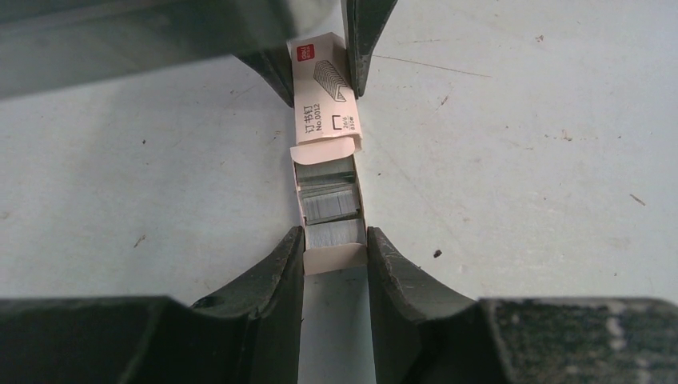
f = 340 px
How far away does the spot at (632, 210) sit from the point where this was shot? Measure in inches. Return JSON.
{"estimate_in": 5.8}
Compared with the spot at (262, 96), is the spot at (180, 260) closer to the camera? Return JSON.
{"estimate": true}
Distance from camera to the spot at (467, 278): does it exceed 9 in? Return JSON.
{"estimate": false}
